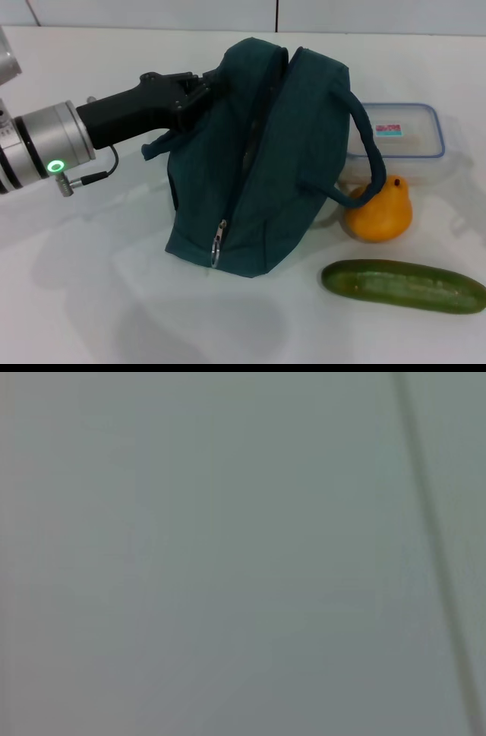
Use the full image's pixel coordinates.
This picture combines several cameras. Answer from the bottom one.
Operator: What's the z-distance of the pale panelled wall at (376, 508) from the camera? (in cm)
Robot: 55.6 centimeters
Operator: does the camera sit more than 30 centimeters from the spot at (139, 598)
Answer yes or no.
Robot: yes
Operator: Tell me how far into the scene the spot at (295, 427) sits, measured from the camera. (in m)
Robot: 0.603 meters
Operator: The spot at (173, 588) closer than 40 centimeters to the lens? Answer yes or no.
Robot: no
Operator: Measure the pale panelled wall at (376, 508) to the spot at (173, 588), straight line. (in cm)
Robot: 15.6 centimeters
